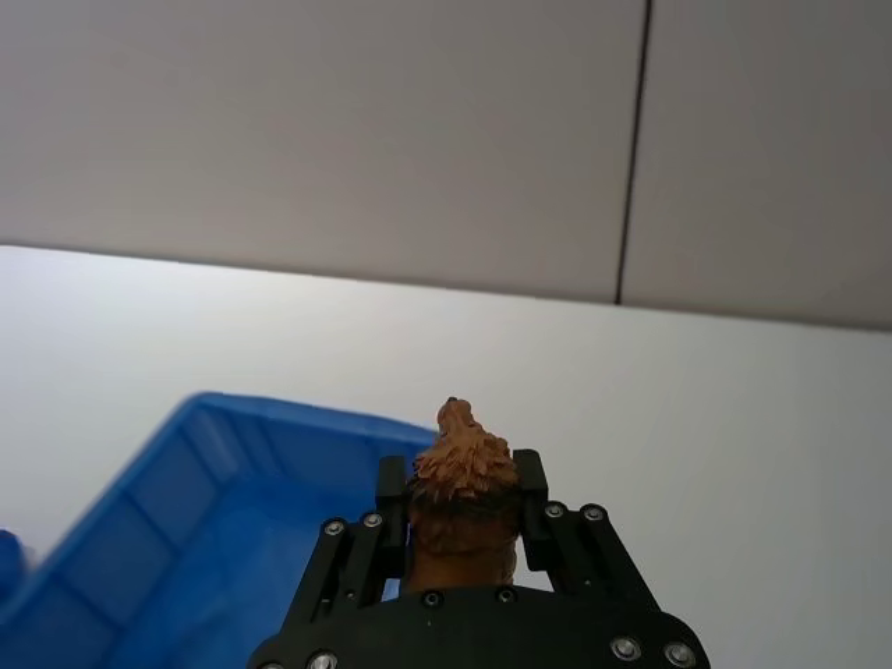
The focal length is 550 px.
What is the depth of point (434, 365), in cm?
43.8
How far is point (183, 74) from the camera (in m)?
0.468
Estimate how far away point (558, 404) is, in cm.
39.2
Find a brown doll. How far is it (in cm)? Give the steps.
Position in the image: (463, 487)
Edge pixels: (409, 492), (519, 498)
Span in pixels = sqrt((519 - 409)**2 + (498 - 492)**2) = 110 px
True span ~ 3.1 cm
Depth = focal length * true span / span in pixels = 550 * 3.1 / 110 = 15.5 cm
